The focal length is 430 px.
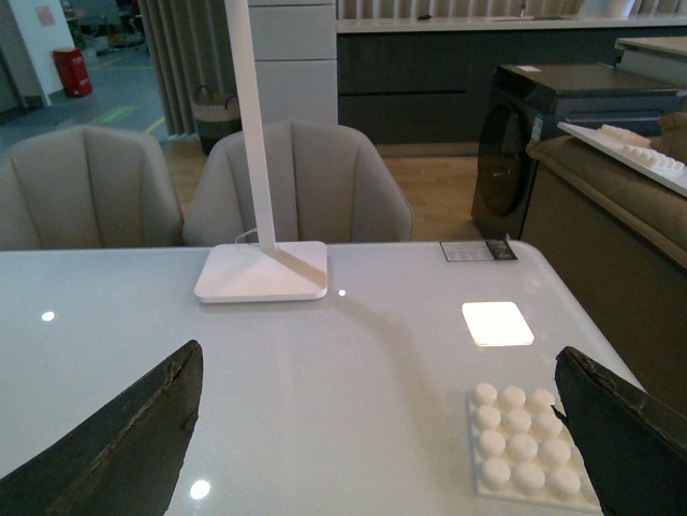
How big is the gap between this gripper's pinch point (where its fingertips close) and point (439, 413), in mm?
467

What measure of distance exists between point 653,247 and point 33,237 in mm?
1613

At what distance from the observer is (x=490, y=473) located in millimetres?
452

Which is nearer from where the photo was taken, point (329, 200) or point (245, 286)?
point (245, 286)

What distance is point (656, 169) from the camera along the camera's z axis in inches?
47.53

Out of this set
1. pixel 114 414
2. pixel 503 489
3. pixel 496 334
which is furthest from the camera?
pixel 496 334

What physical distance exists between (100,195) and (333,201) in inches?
21.91

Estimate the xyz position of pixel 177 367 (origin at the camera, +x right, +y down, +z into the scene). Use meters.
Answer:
(-0.034, 0.021, 0.086)

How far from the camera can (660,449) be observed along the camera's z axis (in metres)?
0.070

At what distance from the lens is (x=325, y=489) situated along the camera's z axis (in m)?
0.454

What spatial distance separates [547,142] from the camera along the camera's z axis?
1.685 metres

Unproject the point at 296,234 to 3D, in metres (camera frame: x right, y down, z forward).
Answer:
(-0.118, -0.071, 1.078)

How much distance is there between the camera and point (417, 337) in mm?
645

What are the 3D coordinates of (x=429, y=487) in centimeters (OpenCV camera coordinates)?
(9.0, 23.6, 44.6)

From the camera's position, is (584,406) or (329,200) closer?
(584,406)

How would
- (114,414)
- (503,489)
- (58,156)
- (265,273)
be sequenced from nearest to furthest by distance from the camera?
(114,414) → (503,489) → (265,273) → (58,156)

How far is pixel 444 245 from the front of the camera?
868 millimetres

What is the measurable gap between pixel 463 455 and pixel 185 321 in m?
0.453

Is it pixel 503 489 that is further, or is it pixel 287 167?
pixel 287 167

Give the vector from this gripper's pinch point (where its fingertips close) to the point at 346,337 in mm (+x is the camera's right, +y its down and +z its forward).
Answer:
(-4, 89, 548)

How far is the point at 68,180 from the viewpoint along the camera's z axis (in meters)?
0.999

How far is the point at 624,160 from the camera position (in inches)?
51.28

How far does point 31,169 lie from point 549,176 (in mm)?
1710

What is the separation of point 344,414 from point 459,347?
20.3 centimetres

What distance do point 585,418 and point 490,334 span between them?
1.933ft

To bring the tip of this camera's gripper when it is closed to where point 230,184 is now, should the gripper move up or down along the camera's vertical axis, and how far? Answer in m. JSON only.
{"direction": "up", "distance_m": 0.199}

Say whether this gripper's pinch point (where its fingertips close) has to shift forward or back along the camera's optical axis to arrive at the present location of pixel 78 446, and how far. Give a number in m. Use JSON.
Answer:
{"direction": "back", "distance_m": 0.034}
